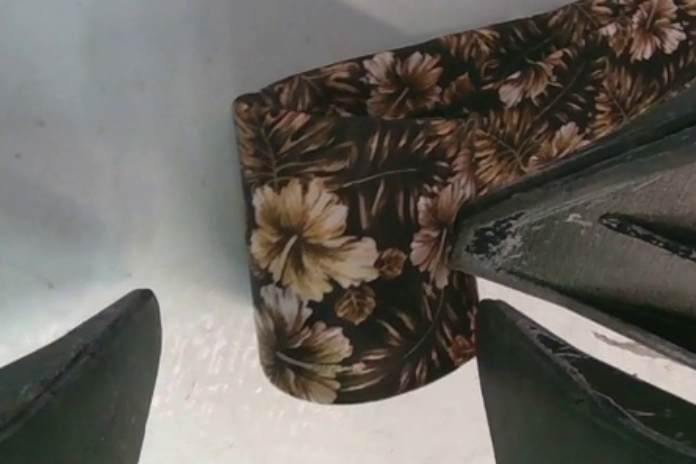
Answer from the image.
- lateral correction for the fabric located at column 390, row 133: Right
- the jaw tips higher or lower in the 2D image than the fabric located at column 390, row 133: Lower
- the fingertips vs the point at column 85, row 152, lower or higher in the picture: Lower
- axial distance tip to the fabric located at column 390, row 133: 23 millimetres
